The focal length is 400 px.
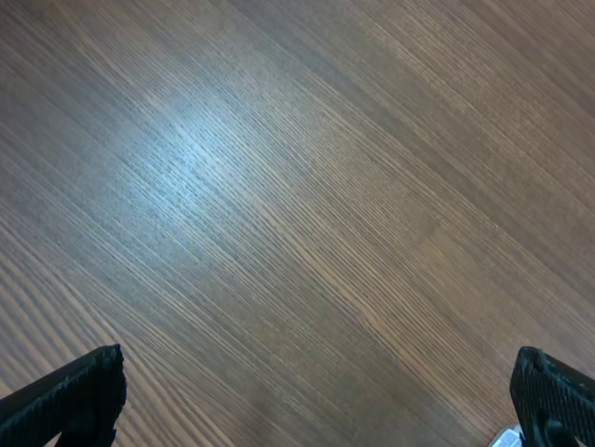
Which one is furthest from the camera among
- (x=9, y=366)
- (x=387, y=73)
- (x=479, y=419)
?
(x=387, y=73)

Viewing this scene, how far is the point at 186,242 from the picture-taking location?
296 millimetres

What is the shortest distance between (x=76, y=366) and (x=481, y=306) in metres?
0.297

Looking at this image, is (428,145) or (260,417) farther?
(428,145)

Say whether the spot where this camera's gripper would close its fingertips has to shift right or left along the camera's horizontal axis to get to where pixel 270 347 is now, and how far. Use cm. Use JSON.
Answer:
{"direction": "left", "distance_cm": 2.3}

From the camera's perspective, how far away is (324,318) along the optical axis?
0.296 metres

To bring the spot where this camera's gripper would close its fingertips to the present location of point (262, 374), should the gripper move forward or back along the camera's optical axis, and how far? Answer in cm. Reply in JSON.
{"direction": "forward", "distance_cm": 19.1}

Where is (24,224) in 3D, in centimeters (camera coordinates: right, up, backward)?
(-18.8, 0.0, -28.8)

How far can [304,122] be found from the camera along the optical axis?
12.57 inches

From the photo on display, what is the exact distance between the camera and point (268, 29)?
0.329m

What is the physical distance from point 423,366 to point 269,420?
119 millimetres

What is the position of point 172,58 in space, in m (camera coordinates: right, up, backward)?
(-0.096, 0.127, -0.317)

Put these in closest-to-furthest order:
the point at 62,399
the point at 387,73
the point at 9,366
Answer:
the point at 62,399, the point at 9,366, the point at 387,73

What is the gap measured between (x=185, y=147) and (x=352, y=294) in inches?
6.58

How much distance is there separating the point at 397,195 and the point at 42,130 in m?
0.267

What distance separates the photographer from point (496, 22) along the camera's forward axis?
351 mm

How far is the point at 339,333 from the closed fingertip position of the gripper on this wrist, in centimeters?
20.7

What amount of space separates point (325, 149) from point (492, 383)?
0.730 feet

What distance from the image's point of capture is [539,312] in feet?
1.023

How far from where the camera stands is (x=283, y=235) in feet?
0.994

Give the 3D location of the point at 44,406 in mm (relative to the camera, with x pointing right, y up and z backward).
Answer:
(-44, -32, -71)

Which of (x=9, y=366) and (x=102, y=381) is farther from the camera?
(x=9, y=366)

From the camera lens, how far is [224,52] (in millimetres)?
322

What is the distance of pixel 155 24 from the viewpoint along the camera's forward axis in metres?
0.321

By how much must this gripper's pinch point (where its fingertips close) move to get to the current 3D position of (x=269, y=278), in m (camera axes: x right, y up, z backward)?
(-0.025, -0.006, -0.202)

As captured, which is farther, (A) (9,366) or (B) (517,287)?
(B) (517,287)

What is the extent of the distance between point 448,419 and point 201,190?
250mm
